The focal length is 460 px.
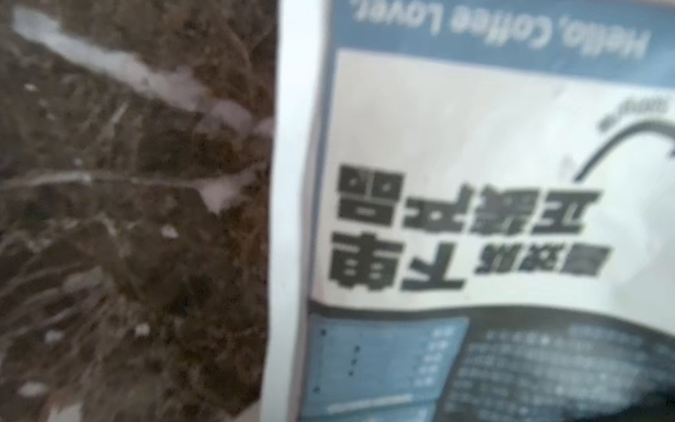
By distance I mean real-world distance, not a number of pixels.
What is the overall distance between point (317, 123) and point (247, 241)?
0.119 ft

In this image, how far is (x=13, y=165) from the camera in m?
0.077

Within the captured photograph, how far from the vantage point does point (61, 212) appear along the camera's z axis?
0.081 meters

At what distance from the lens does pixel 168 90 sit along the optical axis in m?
0.086

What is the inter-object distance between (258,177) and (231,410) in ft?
0.160

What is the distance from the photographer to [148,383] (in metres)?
0.090

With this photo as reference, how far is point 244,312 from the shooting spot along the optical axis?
0.097 meters

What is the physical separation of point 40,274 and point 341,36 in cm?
6.4

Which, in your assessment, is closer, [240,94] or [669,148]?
[669,148]

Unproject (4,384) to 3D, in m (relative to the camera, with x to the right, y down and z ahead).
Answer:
(-0.061, 0.030, 0.079)

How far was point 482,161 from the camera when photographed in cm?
6.9

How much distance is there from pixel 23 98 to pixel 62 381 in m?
0.048

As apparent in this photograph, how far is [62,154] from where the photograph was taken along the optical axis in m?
0.080

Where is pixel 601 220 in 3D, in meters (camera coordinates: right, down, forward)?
(0.041, 0.002, 0.075)

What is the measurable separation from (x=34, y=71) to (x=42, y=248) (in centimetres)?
2.8

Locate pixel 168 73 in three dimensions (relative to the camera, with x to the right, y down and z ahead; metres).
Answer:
(-0.031, -0.023, 0.086)

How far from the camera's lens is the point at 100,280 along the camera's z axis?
84mm

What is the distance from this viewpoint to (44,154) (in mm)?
79

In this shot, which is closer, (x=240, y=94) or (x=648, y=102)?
(x=648, y=102)
